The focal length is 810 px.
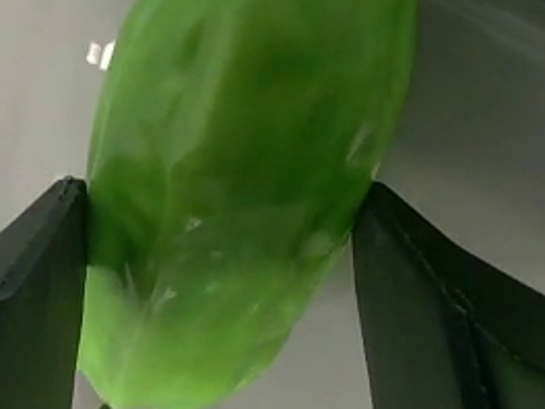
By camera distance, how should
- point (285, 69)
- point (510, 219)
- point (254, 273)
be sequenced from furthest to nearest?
point (510, 219) > point (254, 273) > point (285, 69)

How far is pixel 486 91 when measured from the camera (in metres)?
0.148

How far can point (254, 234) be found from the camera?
12.8cm

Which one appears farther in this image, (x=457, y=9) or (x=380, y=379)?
(x=457, y=9)

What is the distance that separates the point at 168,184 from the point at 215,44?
2.3cm

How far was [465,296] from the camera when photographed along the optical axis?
0.095 meters

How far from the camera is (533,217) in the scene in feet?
0.500

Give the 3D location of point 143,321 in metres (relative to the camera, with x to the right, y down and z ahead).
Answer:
(-0.021, 0.019, 0.136)

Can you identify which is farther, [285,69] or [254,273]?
[254,273]

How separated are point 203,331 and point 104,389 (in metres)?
0.026

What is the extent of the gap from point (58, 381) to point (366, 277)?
0.049 metres

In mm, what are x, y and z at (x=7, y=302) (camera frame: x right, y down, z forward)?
(-30, 11, 92)

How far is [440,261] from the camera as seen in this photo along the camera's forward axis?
0.350 ft

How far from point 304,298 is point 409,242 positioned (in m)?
0.036

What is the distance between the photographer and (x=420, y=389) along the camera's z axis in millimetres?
94

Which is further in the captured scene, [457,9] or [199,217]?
[457,9]

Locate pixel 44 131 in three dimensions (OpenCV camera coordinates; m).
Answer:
(-0.065, -0.021, 0.226)

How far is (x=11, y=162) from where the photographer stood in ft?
0.791

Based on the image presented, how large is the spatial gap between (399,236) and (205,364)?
4.6 centimetres

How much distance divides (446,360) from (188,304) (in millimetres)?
60

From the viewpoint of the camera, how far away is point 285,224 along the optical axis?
0.420 ft

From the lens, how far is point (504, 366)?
74 mm

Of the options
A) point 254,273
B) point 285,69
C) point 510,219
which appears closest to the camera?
point 285,69
